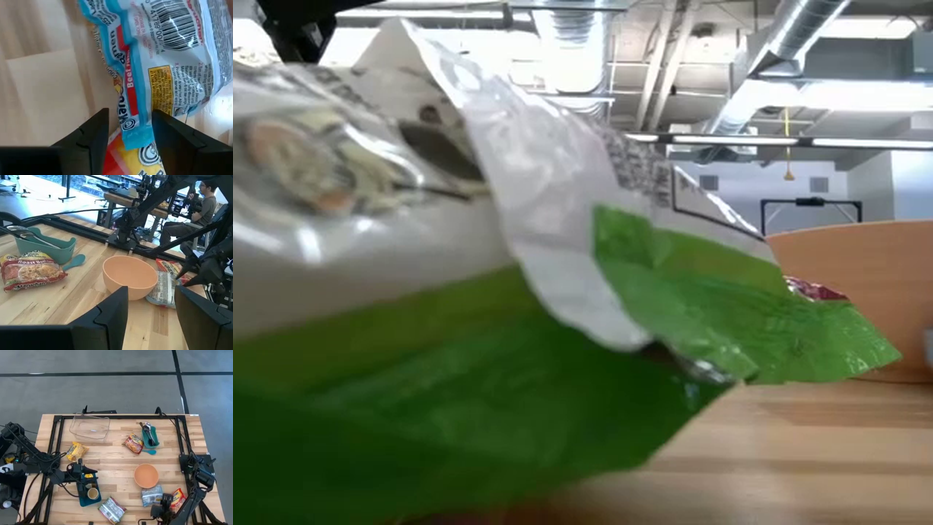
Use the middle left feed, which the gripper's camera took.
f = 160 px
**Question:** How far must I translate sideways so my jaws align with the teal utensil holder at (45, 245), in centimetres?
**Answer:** My estimate is 27.0 cm left.

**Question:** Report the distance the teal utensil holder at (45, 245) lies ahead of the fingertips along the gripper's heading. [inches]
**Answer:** Still 13.0 in.

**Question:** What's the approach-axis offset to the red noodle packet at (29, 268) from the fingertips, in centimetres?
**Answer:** Approximately 23.6 cm.

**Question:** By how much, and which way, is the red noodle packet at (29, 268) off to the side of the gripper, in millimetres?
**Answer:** Looks like 261 mm left.

